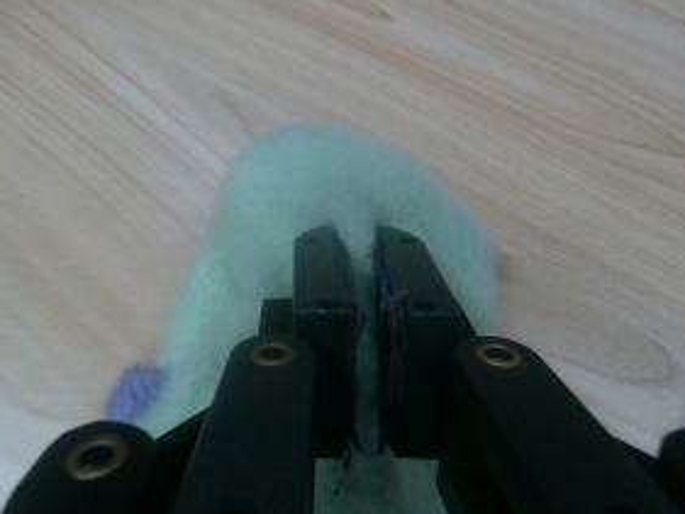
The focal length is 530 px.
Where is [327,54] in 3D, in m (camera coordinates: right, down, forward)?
(-0.005, -0.064, 0.167)

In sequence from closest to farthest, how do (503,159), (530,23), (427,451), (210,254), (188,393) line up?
(427,451) → (188,393) → (210,254) → (503,159) → (530,23)

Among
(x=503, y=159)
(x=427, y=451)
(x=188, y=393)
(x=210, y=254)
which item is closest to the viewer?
(x=427, y=451)

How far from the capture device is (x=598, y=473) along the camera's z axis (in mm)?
53

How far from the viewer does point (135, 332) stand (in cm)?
12.5

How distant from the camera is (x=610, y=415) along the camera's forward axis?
0.123 m

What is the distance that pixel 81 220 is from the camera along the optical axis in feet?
0.450

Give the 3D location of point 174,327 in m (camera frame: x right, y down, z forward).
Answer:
(-0.038, 0.016, 0.117)

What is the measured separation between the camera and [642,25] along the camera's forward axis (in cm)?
17.8

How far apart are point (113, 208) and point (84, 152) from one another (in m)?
0.022

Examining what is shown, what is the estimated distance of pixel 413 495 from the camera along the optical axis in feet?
0.258

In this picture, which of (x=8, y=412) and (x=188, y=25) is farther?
(x=188, y=25)

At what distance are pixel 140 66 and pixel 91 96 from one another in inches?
0.71

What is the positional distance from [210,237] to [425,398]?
0.077 m

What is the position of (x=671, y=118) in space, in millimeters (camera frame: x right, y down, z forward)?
(96, -41, 162)

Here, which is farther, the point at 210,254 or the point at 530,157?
the point at 530,157

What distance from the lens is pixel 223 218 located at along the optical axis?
132 mm

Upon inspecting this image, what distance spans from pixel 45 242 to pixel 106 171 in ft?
0.084

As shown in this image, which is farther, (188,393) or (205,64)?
(205,64)

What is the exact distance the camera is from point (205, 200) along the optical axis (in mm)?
142

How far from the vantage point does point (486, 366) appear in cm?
7.0

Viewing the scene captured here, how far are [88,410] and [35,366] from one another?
0.018 metres

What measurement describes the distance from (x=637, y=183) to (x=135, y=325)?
0.138 metres
